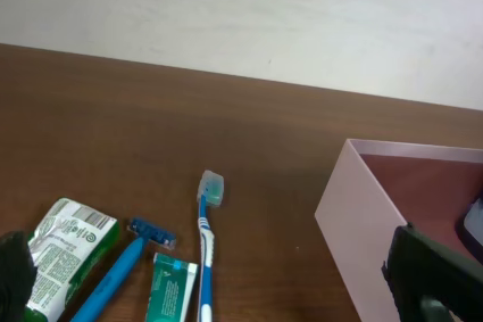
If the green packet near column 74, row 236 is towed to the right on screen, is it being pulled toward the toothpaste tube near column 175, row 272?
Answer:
yes
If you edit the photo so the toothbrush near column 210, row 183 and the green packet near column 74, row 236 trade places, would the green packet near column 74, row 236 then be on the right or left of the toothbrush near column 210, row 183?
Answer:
right
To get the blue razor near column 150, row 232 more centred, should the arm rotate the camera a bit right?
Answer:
no
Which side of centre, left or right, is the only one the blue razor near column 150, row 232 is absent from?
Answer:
right
